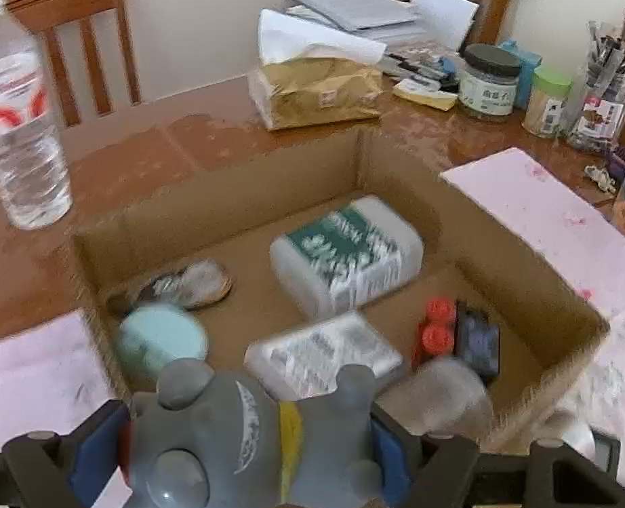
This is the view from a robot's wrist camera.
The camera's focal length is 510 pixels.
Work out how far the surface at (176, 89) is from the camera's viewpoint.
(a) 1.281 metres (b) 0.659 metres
(a) 1.281 metres

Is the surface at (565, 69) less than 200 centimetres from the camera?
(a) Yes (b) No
(a) Yes

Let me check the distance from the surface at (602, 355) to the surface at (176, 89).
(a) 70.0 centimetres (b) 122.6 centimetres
(b) 122.6 centimetres

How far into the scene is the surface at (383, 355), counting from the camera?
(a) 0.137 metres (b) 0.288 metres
(b) 0.288 metres

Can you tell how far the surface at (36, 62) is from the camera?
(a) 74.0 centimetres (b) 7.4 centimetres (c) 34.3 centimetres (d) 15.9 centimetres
(c) 34.3 centimetres

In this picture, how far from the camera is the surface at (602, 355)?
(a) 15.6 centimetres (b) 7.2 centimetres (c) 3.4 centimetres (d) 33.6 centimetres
(d) 33.6 centimetres

